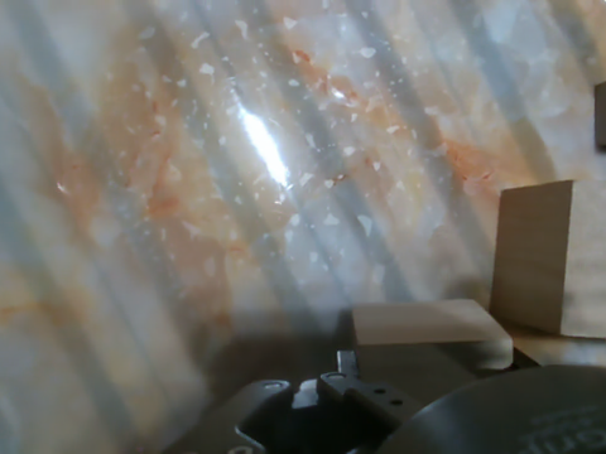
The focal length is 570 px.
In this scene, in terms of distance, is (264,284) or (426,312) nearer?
(426,312)

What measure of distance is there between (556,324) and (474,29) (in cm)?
14.3

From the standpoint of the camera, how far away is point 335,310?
26.3cm

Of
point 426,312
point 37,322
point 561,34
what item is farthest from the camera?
point 561,34

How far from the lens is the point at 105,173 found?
0.835 ft

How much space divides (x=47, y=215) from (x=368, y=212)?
5.54 inches

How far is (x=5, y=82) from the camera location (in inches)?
9.90

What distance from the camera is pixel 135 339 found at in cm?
25.5

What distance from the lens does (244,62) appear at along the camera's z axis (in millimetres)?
260

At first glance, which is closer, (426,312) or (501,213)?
(426,312)

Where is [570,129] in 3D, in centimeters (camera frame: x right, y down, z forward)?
(12.9, -4.7, 27.2)

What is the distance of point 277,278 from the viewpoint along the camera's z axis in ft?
0.85

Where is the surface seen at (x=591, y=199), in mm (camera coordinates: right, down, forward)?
(107, -10, 208)

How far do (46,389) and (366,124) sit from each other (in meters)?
0.18

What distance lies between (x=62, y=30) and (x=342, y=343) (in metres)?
0.18

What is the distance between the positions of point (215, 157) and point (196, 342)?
3.28 inches

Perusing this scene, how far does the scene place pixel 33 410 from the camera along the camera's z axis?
0.25m

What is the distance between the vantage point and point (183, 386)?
10.11 inches

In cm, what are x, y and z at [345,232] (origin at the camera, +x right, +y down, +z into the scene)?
(2.0, 0.3, 26.3)

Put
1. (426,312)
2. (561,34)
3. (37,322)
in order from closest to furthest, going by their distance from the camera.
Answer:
(426,312) → (37,322) → (561,34)

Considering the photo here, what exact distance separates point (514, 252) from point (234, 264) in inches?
4.93

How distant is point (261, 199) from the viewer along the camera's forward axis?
26.0cm
